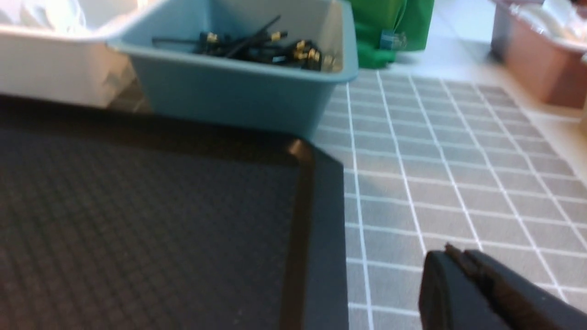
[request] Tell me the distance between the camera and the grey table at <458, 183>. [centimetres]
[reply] 39.5 centimetres
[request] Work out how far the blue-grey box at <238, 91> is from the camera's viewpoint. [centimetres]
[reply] 38.0 centimetres
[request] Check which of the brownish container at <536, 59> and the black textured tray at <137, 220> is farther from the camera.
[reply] the brownish container
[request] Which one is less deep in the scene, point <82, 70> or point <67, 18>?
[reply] point <82, 70>
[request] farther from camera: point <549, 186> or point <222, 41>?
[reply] point <222, 41>
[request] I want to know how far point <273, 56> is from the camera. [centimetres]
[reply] 55.3 centimetres
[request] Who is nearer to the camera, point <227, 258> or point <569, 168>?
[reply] point <227, 258>
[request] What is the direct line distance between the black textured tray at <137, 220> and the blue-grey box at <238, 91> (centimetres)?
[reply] 14.7 centimetres
